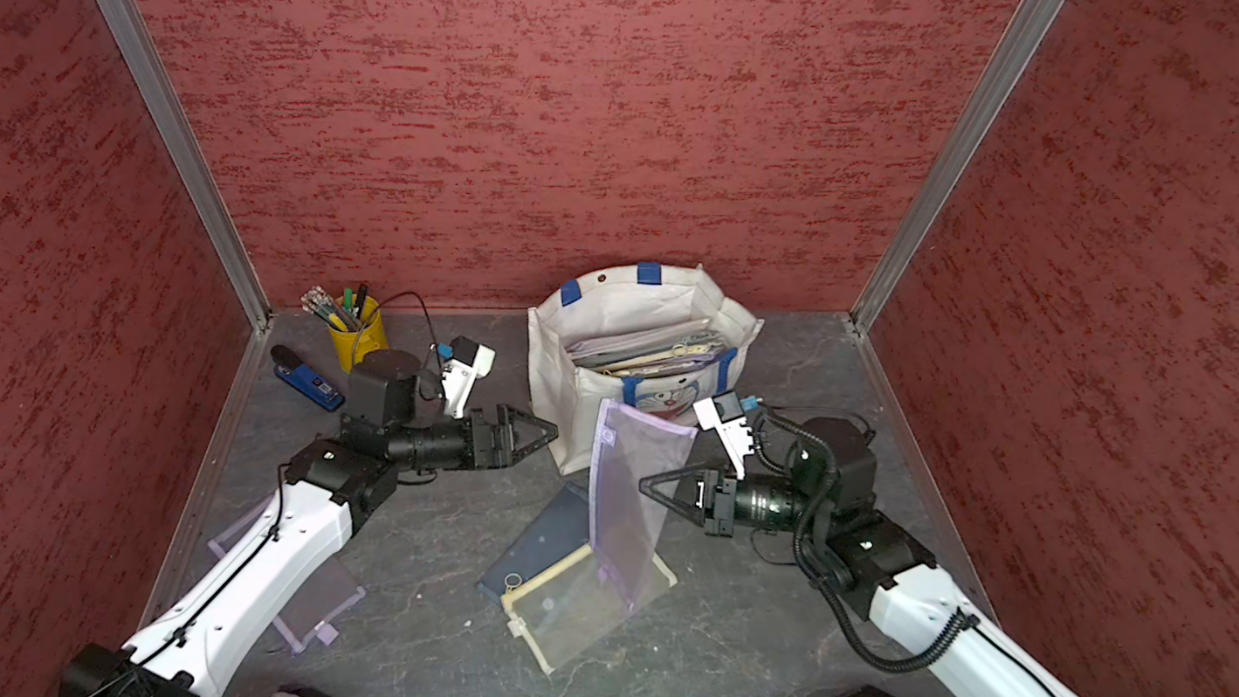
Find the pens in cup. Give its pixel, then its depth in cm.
(343, 313), 105.0 cm
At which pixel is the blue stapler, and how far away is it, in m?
(288, 366), 1.091 m
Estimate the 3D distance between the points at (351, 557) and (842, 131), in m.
0.98
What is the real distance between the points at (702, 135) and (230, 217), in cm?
80.2
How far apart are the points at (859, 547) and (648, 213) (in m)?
0.67
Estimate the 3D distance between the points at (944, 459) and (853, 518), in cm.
57.2
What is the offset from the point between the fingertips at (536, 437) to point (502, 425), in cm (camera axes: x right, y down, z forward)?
-3.5, -2.1, -9.2
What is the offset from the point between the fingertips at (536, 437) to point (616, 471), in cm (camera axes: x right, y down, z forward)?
9.4, 4.0, 0.1
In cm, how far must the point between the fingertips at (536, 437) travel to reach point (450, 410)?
11.1
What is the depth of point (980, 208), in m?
0.96
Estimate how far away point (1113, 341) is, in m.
0.73
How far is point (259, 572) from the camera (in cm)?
47.9
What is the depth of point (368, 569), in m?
0.92
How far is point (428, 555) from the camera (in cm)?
92.1
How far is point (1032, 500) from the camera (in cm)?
85.8
